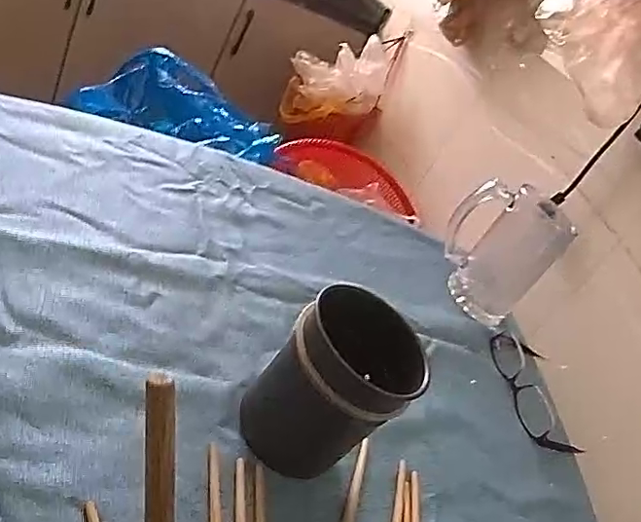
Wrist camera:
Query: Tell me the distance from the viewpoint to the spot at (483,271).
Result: 65.5 centimeters.
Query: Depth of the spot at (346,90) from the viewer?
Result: 130.7 centimeters.
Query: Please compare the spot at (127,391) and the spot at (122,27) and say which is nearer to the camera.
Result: The spot at (127,391).
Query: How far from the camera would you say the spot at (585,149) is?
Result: 84.5 centimeters.
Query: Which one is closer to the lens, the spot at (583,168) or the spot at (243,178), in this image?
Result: The spot at (243,178).
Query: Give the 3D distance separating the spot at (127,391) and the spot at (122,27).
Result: 123.9 centimeters.
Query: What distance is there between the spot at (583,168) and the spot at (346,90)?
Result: 62.0 centimeters.
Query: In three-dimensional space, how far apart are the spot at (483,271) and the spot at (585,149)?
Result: 35.1 centimeters.
